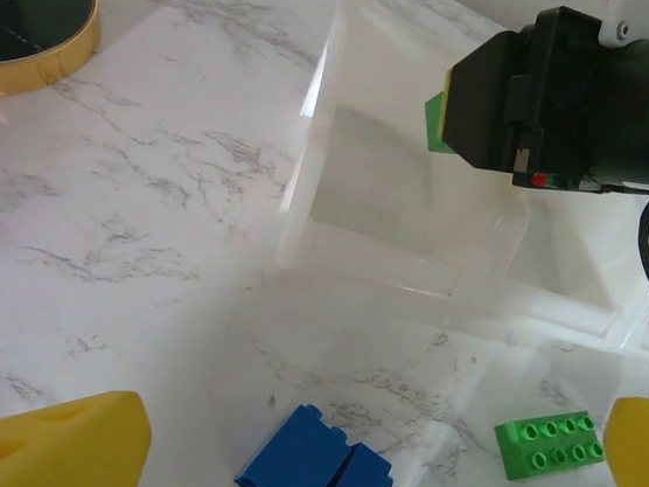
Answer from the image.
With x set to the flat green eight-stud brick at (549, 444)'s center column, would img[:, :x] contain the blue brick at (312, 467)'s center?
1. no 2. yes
2.

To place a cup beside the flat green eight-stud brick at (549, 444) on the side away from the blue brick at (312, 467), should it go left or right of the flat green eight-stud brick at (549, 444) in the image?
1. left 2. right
2.

